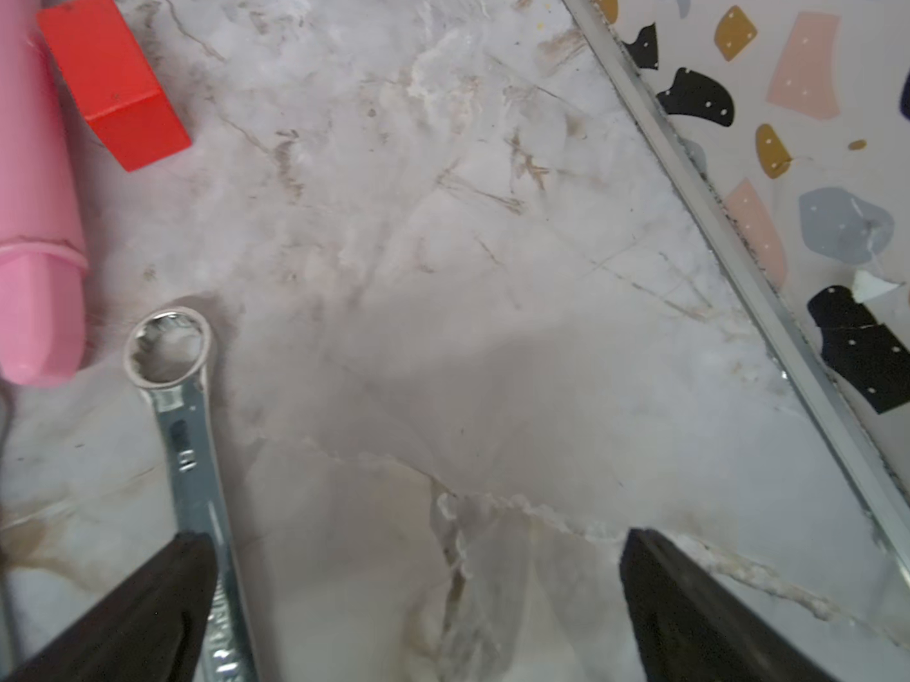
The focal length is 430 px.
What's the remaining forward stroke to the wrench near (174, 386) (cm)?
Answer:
Around 5.7 centimeters to go.
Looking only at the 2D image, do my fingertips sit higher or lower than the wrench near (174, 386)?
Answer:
In the 2D image, the fingertips appear lower than the wrench near (174, 386).
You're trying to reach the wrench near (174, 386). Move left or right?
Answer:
Hmm, left.
